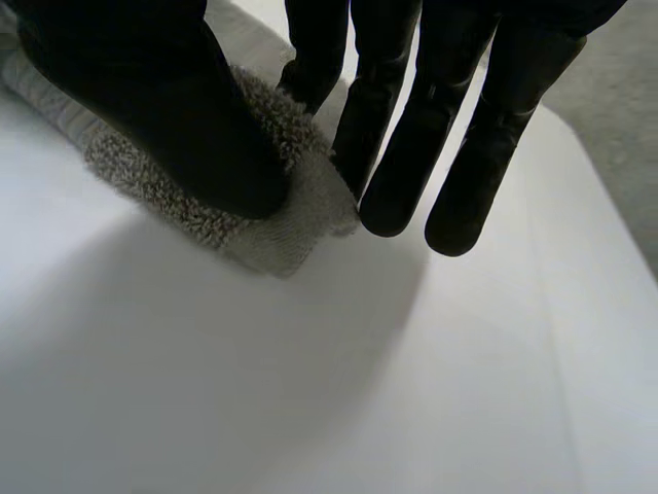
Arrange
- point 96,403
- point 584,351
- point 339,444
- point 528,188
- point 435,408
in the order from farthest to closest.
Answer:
point 528,188 > point 584,351 > point 435,408 > point 339,444 > point 96,403

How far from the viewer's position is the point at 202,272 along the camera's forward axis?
0.383ft

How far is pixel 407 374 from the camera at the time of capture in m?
0.129

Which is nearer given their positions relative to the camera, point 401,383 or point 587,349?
point 401,383

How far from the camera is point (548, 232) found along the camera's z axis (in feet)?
0.875

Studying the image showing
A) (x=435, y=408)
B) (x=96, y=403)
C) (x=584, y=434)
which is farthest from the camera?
(x=584, y=434)

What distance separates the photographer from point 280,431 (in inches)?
3.91

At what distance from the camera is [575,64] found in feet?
1.845

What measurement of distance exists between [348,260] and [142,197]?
72mm

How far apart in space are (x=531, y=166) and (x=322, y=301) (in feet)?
0.946

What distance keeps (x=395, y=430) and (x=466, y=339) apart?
53mm

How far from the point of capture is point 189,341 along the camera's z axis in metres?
0.102

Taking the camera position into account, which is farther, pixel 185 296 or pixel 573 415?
pixel 573 415

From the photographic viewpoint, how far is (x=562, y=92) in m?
0.586

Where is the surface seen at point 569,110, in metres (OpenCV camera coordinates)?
(0.362, -0.198, 0.596)

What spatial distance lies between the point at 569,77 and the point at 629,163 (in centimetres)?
16.8

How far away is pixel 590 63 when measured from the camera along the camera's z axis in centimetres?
55.6

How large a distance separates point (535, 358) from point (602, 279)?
137mm

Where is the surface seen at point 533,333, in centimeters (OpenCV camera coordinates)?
(9.2, 4.0, 17.8)

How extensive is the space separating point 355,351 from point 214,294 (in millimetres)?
46

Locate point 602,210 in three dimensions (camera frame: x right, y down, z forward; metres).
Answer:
(0.259, -0.031, 0.374)

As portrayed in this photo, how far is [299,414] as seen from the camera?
10.4cm
